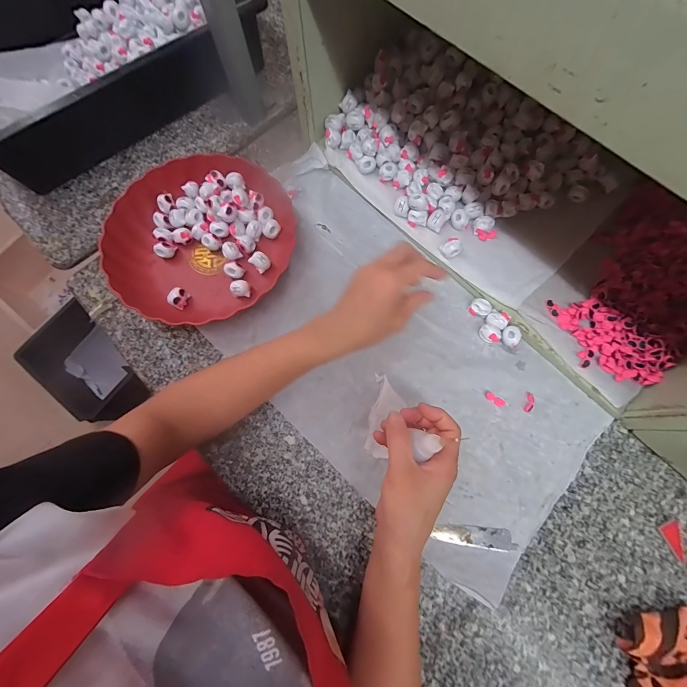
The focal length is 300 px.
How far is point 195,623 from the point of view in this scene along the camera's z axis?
6.99 inches

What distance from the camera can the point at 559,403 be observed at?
0.377m

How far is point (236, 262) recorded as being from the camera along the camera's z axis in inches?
16.21

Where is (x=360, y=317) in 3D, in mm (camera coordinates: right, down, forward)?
(16, -24, 279)

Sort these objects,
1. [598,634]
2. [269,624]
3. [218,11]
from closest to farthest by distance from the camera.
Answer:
[269,624], [598,634], [218,11]

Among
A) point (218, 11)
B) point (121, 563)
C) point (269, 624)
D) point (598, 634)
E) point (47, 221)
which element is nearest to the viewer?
point (121, 563)

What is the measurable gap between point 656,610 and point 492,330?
335 millimetres

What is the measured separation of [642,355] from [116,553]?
20.70 inches

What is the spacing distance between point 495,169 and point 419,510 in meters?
0.428

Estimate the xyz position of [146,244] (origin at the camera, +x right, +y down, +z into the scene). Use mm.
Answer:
(-274, -138, 424)

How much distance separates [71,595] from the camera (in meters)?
0.146

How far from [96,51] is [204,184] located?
28.6 cm

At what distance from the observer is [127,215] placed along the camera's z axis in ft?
1.348

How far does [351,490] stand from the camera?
0.356 m

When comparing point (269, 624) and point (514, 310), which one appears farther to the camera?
point (514, 310)

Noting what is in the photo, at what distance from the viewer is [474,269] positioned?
409 mm

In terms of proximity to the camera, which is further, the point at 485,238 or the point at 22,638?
the point at 485,238

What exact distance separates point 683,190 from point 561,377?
259 millimetres

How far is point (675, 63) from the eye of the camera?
0.152 meters

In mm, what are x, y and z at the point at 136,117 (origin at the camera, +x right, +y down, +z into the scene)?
(-315, -344, 463)

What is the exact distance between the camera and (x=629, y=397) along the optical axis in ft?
1.183

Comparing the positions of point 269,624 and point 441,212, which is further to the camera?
point 441,212

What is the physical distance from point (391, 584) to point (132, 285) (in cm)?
44.5
